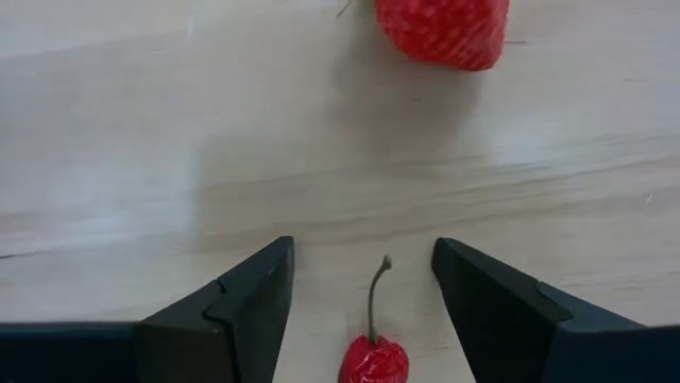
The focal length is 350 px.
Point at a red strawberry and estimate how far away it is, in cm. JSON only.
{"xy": [447, 32], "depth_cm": 7.5}
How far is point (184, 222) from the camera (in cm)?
10.8
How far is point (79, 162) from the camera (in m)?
0.104
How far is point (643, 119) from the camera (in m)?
0.097
